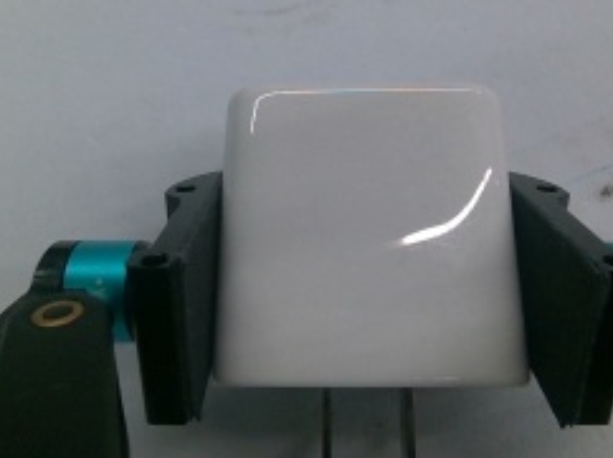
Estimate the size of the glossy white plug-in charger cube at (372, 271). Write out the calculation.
Physical span ~ 4.2 cm
Endpoints: (372, 89), (372, 385)
Apparent span = 385 - 89 = 296 px
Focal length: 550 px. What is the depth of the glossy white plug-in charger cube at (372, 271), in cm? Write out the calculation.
Distance from the camera = focal length * physical span / apparent span = 550 * 4.2 / 296 = 7.8 cm
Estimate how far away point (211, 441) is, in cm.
10.1
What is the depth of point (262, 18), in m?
0.129
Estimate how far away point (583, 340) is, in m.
0.066
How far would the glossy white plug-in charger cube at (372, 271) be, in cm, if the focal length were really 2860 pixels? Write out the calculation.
Distance from the camera = focal length * physical span / apparent span = 2860 * 4.2 / 296 = 40.6 cm
